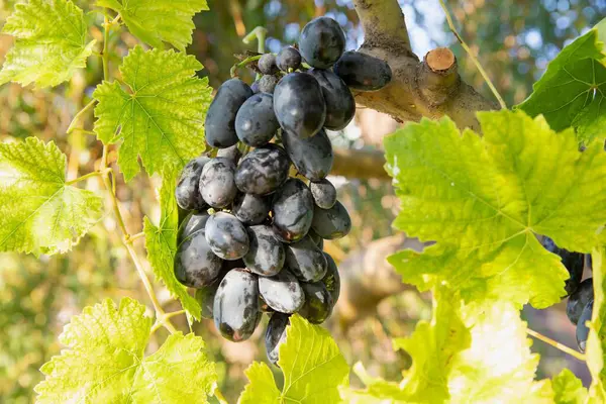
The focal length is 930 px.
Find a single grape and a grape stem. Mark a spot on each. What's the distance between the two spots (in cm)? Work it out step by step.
Single grape: at (236, 305), depth ≈ 37.8 cm
Grape stem: at (556, 344), depth ≈ 34.4 cm
Gap across the image ≈ 12.1 cm
Depth gap = 37.8 - 34.4 = 3.4 cm
Total distance = √(gap across the image² + depth gap²) = √(12.1² + 3.4²) = 12.6 cm
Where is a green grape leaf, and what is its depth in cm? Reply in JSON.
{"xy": [168, 244], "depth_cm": 40.1}
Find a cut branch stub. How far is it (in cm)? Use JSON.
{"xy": [438, 76], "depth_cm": 41.3}
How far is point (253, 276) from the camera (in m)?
0.39
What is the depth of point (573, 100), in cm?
40.5
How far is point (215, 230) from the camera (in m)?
0.37
